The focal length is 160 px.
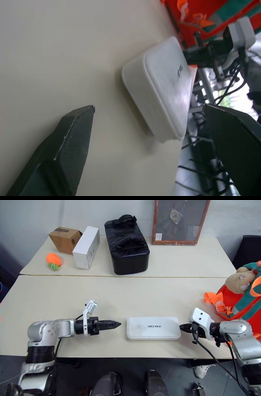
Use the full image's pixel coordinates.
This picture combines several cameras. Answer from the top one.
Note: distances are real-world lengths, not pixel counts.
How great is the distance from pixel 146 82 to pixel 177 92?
0.175ft

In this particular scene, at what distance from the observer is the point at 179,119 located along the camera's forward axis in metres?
0.140

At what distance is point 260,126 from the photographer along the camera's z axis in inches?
2.69

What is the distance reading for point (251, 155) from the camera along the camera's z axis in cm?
6.0

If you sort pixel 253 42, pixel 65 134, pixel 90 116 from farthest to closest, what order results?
pixel 253 42 > pixel 90 116 > pixel 65 134

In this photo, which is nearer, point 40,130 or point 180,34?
point 40,130

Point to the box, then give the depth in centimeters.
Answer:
(163, 85), 13.5 centimeters

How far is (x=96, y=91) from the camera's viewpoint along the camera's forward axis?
119mm

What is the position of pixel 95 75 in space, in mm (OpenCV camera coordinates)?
(-27, -18, 122)

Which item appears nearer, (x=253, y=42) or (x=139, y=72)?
(x=139, y=72)

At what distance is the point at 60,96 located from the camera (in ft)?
0.312

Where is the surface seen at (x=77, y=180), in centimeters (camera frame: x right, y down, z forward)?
(-2.3, 3.6, 7.0)

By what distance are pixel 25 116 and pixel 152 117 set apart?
0.306 ft

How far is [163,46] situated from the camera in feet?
0.577

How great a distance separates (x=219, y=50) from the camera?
0.894ft

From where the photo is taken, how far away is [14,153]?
70 millimetres

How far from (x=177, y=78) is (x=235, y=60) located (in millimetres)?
183

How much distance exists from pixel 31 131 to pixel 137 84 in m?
0.080
